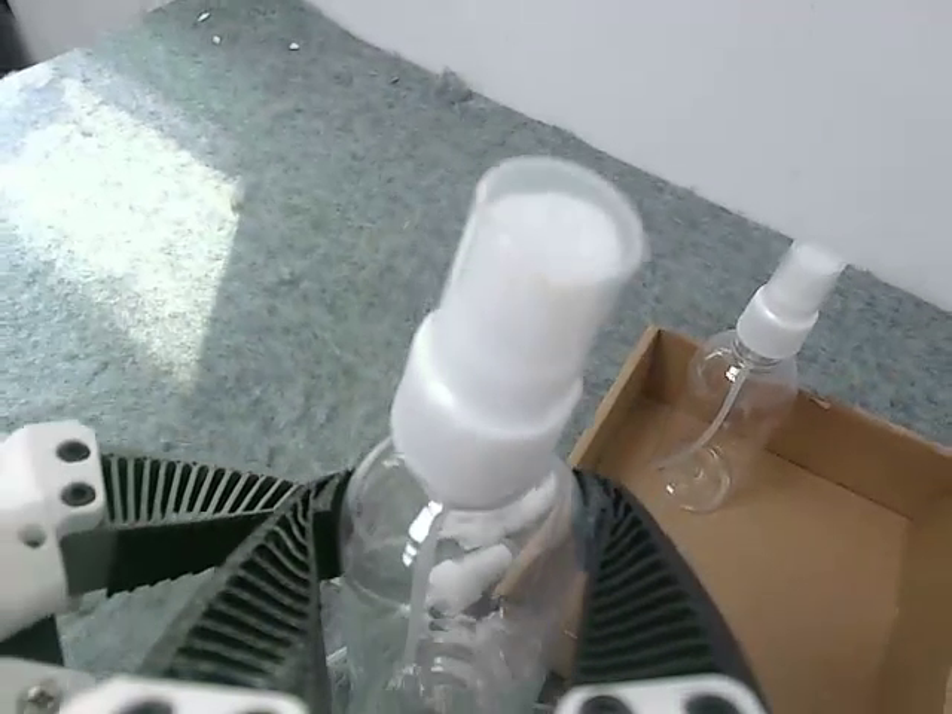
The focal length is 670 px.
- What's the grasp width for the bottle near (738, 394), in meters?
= 0.038
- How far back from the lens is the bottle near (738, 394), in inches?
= 10.0
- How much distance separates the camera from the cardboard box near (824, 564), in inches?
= 11.9
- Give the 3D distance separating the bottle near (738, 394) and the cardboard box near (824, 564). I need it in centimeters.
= 10.7
